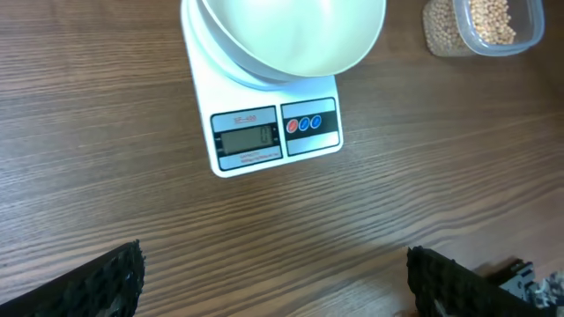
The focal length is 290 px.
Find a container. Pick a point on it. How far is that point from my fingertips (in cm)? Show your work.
Where the fingertips would meet: at (279, 260), depth ≈ 9.5 cm
Container: at (455, 18), depth ≈ 35.3 cm
Forward = object depth - fingertip depth = 35.3 - 9.5 = 25.8 cm
Right of the fingertips ≈ 21.6 cm
Down from the fingertips ≈ -21.0 cm
Total distance = √(forward² + right² + down²) = √(25.8² + 21.6² + (-21.0)²) = 39.7 cm
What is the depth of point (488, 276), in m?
0.446
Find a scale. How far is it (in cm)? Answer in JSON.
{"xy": [270, 121], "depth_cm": 29.3}
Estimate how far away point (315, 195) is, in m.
0.333
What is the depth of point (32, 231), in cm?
23.1
